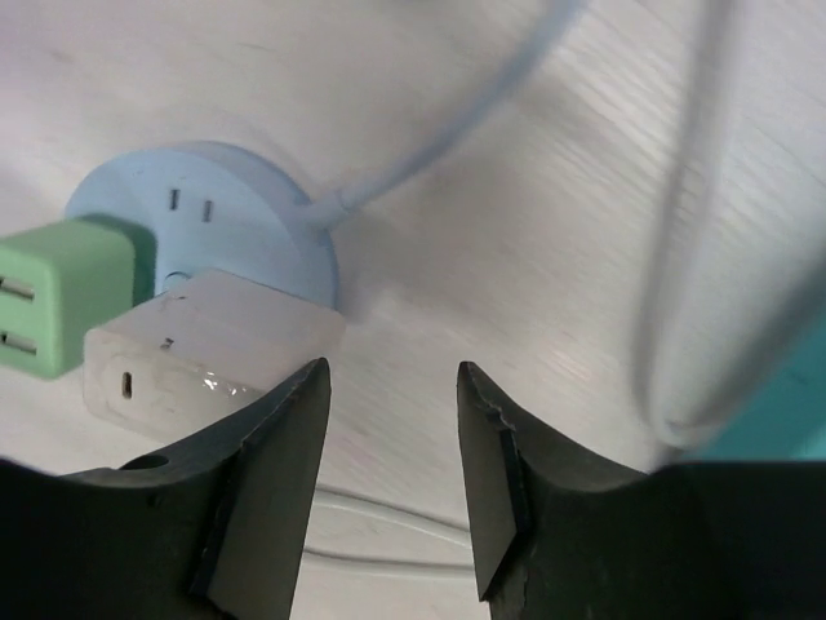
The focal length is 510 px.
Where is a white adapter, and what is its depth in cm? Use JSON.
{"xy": [199, 351], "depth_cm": 13.8}
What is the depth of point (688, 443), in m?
0.203
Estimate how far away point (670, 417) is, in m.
0.200
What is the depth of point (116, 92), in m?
0.191
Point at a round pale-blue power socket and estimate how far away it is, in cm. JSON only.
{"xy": [220, 207], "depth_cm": 17.5}
